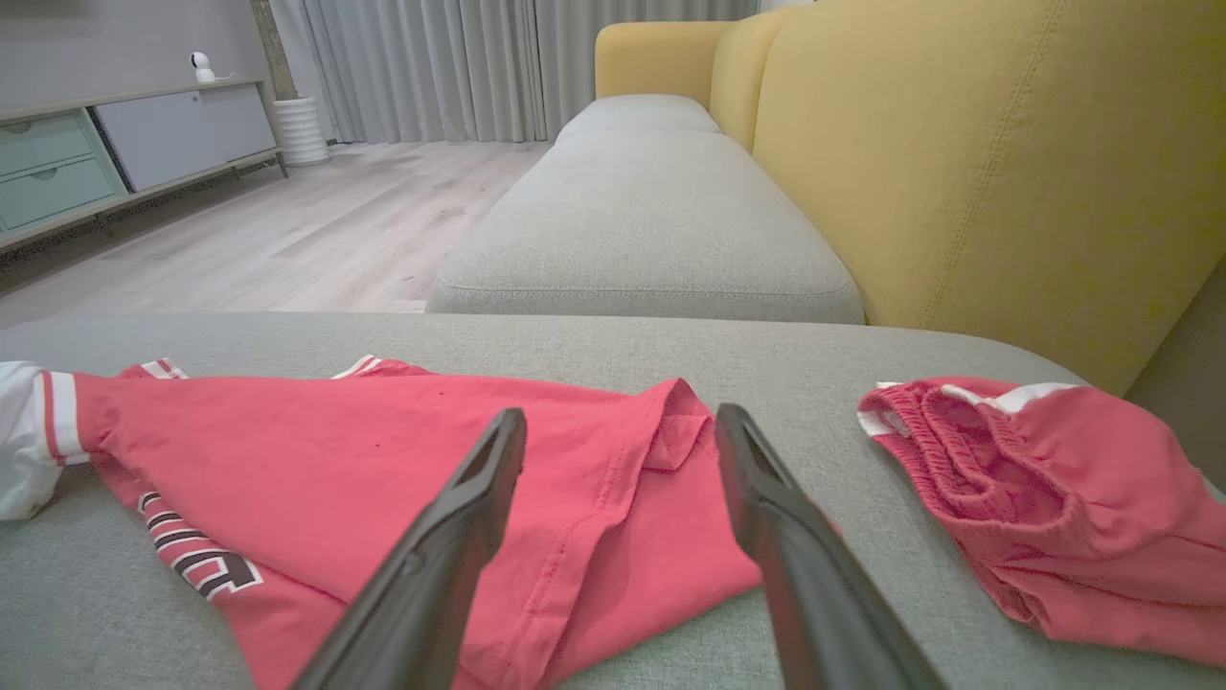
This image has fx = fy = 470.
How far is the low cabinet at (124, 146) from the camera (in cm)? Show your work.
Physical span ≈ 37.1 cm
Edge pixels: (109, 98), (141, 199)
Span in the image = √((141 - 109)² + (199 - 98)²) = 106 px
Depth = focal length × physical span / span in the image = 470 × 37.1 / 106 = 164.5 cm
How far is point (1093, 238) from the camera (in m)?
0.43
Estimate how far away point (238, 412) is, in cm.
25.6
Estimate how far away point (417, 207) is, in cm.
203.4
